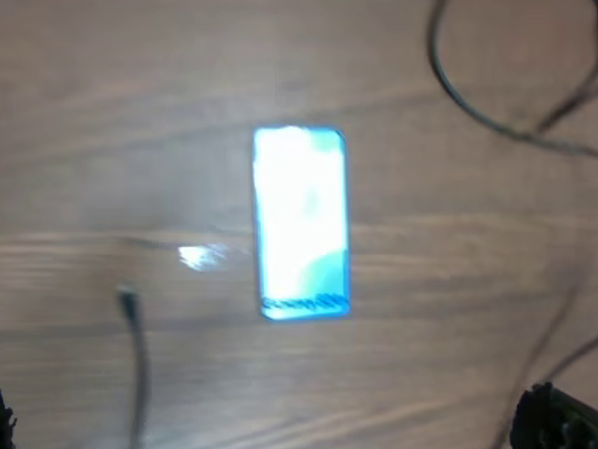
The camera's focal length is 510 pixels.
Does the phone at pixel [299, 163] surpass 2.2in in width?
Yep
